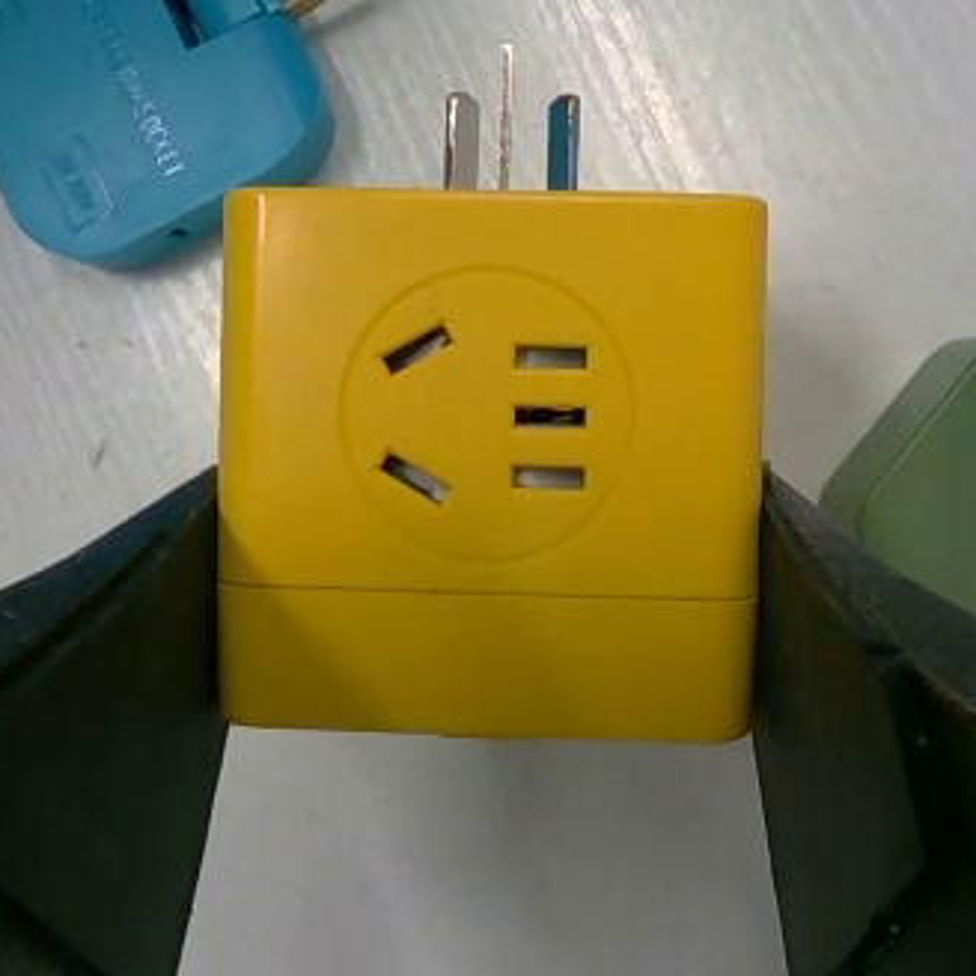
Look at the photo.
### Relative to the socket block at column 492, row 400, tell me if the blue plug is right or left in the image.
Left.

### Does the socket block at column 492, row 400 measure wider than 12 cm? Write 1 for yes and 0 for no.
0

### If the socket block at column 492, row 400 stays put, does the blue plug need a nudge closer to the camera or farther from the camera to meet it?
Closer.

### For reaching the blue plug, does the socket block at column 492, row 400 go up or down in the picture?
Up.

